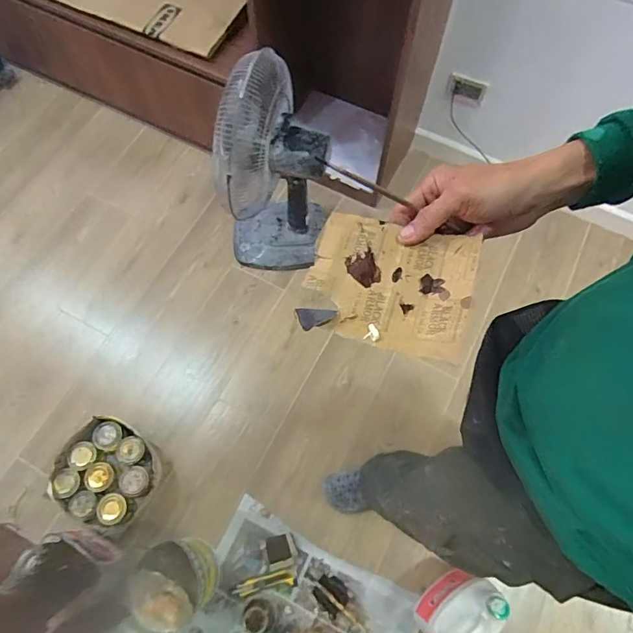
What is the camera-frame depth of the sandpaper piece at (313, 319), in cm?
37.7
